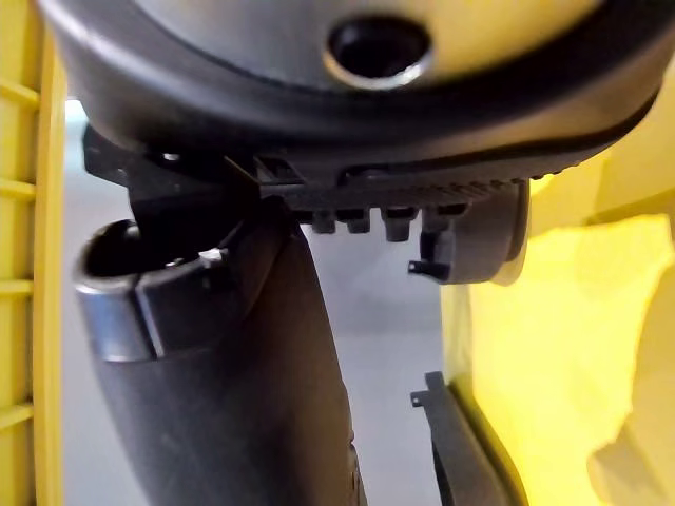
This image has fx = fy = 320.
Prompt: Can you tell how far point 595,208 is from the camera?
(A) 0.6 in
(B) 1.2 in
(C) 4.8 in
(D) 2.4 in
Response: C

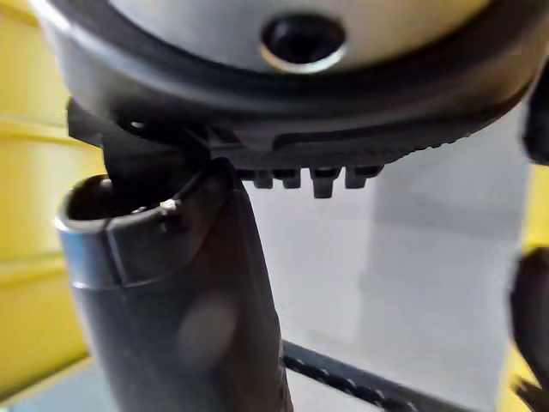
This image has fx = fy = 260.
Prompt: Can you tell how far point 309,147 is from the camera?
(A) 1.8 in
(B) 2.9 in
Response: B

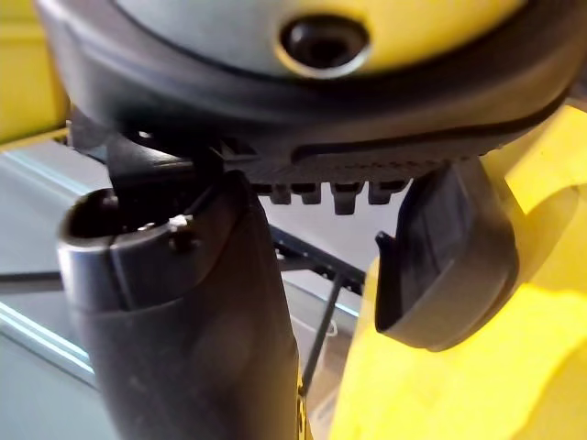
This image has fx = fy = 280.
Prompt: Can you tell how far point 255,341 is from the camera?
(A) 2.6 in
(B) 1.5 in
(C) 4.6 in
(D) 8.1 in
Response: A

